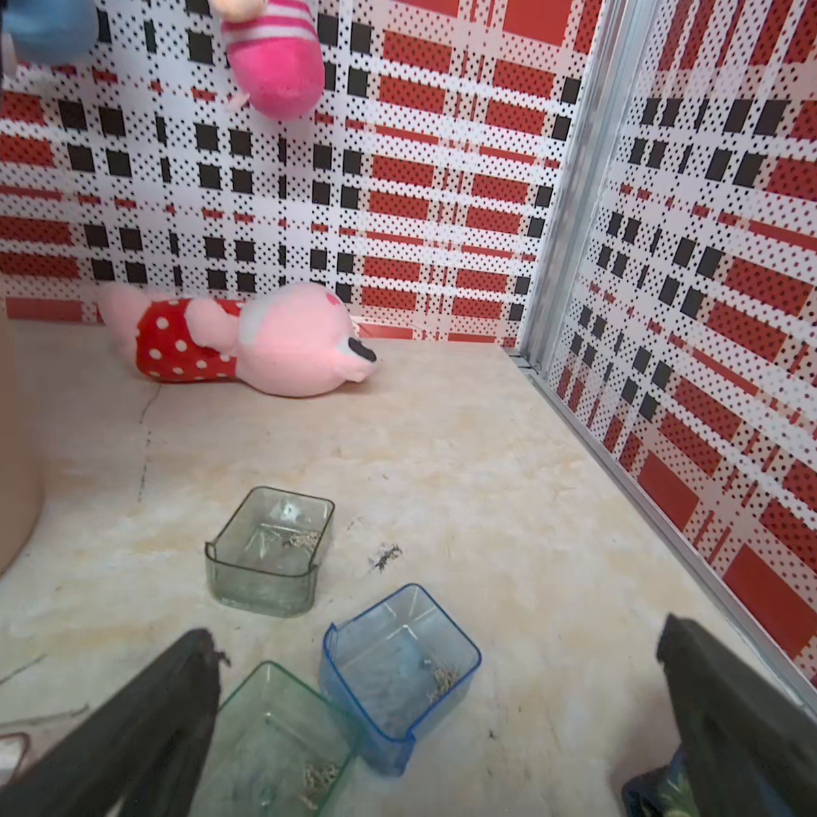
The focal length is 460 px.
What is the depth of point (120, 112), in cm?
42.4
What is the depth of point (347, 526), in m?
0.297
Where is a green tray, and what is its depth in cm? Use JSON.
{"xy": [281, 741], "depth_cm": 19.2}
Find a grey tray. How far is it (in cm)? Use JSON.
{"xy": [269, 551], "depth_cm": 27.0}
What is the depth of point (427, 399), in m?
0.446
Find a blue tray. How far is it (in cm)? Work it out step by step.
Location: (400, 665)
Edge pixels: (344, 622), (438, 722)
Apparent size = sqrt((438 - 344)**2 + (722 - 622)**2) = 137 px
True size ~ 6.3 cm
Depth = focal length * true size / apparent size = 460 * 6.3 / 137 = 21.2 cm
